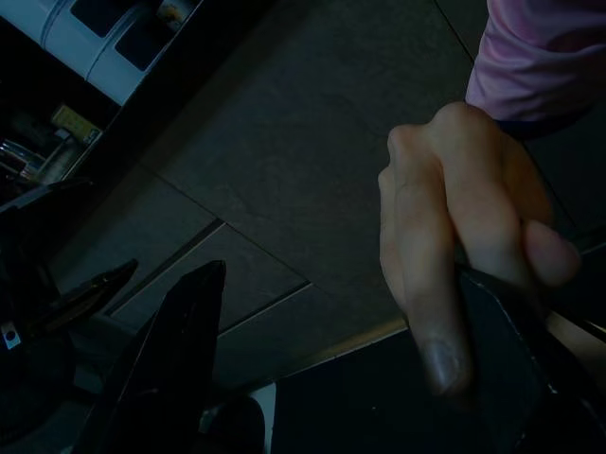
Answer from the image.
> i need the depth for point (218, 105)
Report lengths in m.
0.573 m
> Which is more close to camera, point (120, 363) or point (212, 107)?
point (120, 363)
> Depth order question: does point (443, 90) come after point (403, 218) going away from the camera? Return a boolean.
true
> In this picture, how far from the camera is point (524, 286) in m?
0.100 m
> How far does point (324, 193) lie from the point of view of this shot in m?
0.684 m
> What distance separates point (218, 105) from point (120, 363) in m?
0.552 m
